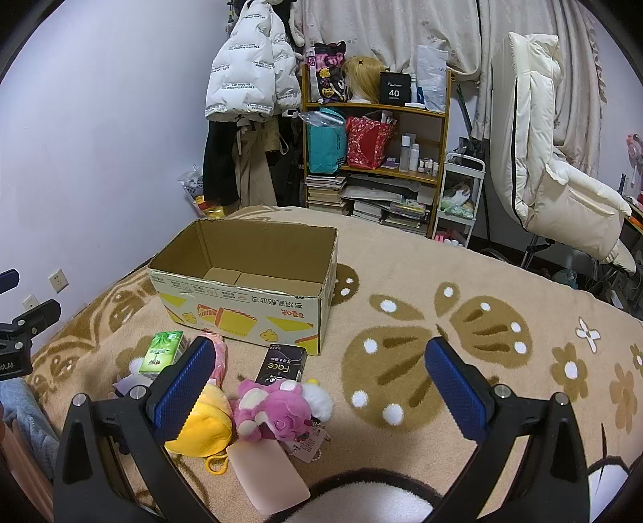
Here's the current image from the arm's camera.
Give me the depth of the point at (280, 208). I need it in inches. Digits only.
28.6
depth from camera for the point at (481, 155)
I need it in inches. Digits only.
32.4
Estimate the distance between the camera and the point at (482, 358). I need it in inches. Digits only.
11.2
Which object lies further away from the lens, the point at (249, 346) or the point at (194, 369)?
point at (249, 346)
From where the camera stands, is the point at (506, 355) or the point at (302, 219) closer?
point at (506, 355)
